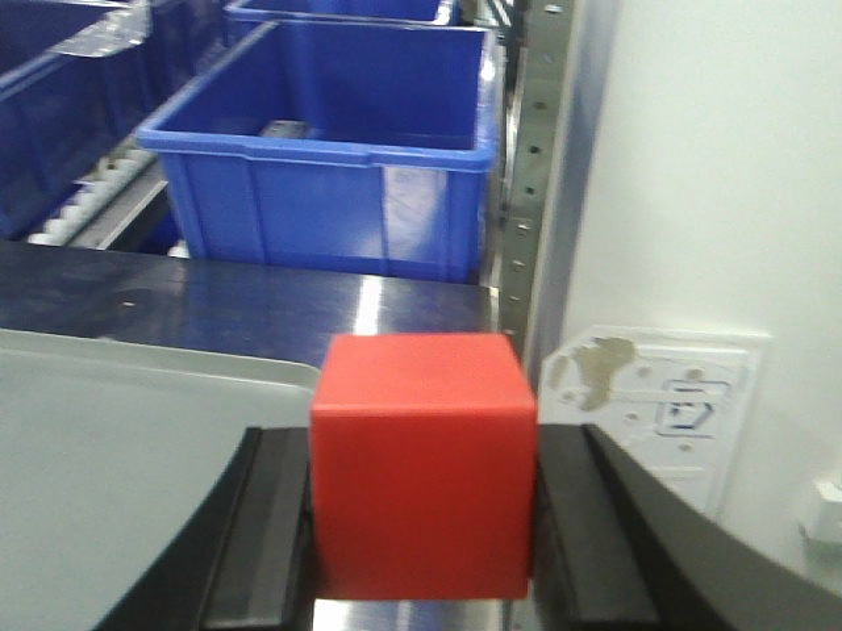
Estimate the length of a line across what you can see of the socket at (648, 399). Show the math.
True size ≈ 31.3 cm
Edge pixels: (542, 368), (742, 427)
Size in pixels = √((742 − 542)² + (427 − 368)²) = 209 px
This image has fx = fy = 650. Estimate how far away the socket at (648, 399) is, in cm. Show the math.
Depth = focal length × true size / size in pixels = 650 × 31.3 / 209 = 97.3 cm
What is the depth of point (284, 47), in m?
0.996
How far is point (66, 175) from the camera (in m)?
0.865
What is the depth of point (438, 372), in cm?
10.3
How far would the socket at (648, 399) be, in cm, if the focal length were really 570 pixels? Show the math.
Depth = focal length × true size / size in pixels = 570 × 31.3 / 209 = 85.4 cm
